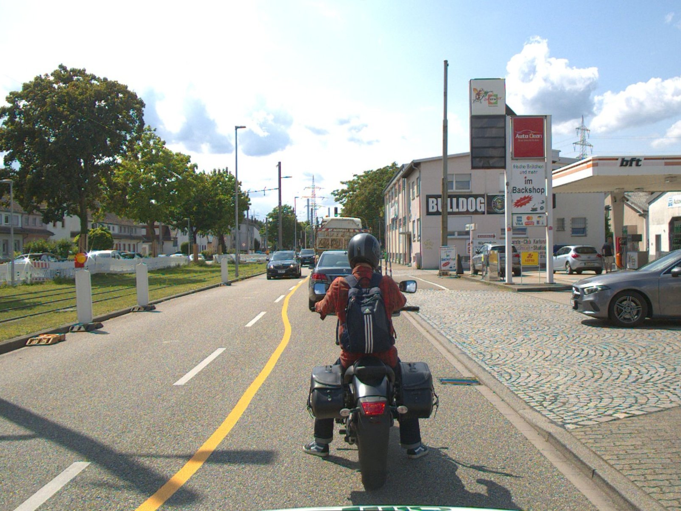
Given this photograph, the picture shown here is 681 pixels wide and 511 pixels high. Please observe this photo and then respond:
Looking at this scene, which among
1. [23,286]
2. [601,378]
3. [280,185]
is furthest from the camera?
[280,185]

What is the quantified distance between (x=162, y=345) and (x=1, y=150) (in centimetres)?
3453

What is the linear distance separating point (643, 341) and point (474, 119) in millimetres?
16355

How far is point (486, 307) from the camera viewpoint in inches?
680

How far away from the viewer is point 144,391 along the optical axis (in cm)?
763

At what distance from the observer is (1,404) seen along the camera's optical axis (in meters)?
7.28

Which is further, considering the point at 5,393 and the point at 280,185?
the point at 280,185

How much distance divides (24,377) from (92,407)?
2742 mm

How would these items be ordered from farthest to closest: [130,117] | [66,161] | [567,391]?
[130,117], [66,161], [567,391]

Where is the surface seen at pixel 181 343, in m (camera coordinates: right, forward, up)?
(-2.70, 11.81, -1.42)

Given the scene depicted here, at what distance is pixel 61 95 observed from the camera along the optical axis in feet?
133

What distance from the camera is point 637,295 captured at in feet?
40.7

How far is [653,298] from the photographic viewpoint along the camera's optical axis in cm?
1244

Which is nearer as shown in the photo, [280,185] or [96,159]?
[96,159]

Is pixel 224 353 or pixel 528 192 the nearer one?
pixel 224 353

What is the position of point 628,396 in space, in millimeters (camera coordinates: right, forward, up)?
(2922, 6911, -1366)

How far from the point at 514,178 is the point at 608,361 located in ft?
57.1

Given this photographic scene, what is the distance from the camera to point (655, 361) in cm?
868

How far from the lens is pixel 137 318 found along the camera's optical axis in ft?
54.0

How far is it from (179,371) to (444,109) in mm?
30070

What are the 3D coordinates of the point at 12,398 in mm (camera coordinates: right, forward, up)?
(-3506, 7476, -1460)

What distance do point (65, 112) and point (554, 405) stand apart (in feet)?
123

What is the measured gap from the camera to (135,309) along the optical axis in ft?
60.4
